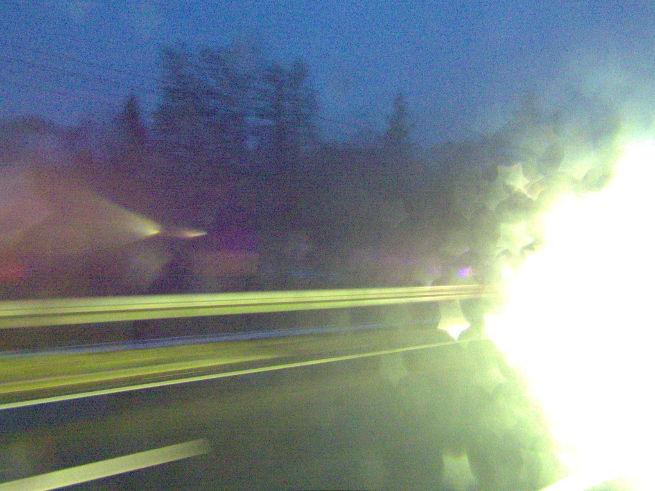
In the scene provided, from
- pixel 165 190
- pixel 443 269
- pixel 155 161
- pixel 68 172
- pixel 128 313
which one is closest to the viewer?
pixel 128 313

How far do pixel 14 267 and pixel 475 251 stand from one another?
44839 millimetres

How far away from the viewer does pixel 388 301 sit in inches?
285

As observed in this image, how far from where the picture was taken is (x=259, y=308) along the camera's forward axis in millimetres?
5992

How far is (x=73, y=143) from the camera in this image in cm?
4182

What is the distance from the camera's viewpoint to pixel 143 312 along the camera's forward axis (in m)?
5.20

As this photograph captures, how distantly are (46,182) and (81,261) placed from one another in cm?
785

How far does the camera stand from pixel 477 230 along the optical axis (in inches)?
1646

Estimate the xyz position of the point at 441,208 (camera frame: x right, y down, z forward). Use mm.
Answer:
(11066, -3458, 38985)

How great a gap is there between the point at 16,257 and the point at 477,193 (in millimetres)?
42882

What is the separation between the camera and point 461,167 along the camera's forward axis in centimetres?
3932

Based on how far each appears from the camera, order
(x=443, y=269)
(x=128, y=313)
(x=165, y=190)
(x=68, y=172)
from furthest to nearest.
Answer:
(x=443, y=269)
(x=68, y=172)
(x=165, y=190)
(x=128, y=313)

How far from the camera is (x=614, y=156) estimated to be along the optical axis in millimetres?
48381

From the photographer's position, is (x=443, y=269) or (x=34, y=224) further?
(x=443, y=269)

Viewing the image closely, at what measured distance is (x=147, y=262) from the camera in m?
37.3

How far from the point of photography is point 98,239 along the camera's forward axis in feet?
141

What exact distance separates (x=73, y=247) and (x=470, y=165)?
3902cm

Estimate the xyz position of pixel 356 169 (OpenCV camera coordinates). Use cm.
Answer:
(321, -795, 4402)

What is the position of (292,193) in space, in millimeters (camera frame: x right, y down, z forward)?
(-3768, -5437, 43928)

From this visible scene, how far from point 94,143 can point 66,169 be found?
372 cm

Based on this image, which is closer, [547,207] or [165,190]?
[165,190]

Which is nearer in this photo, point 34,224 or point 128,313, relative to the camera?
point 128,313

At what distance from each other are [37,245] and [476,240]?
4339 centimetres
